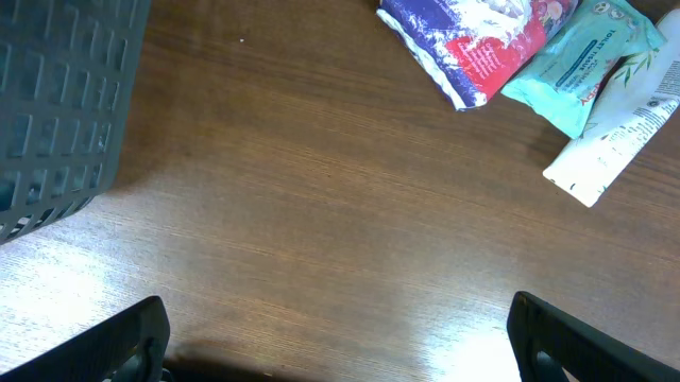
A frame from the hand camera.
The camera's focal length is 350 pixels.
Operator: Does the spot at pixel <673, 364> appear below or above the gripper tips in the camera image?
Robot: The spot at pixel <673, 364> appears below the gripper tips in the camera image.
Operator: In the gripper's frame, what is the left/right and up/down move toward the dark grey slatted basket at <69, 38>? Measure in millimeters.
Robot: You'd move 180 millimeters to the left and 64 millimeters up.
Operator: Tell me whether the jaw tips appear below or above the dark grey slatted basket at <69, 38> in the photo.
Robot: In the photo, the jaw tips are below the dark grey slatted basket at <69, 38>.
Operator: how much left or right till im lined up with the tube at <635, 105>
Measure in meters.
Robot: Something like 0.274 meters to the right.
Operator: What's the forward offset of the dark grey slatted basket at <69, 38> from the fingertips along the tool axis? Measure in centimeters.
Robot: I'd say 17.8 centimeters.
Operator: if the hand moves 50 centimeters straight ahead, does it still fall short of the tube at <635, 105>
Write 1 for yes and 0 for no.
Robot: 0
